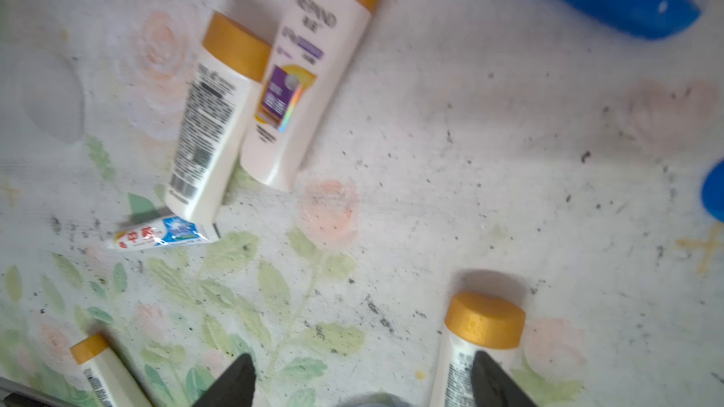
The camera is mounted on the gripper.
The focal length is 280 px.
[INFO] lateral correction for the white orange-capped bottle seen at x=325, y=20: left 18 millimeters
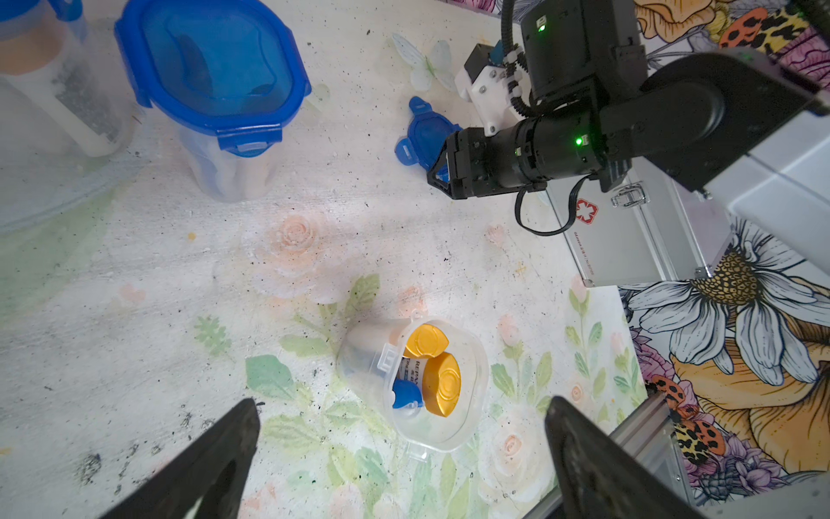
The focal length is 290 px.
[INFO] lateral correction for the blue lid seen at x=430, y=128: right 34 millimeters
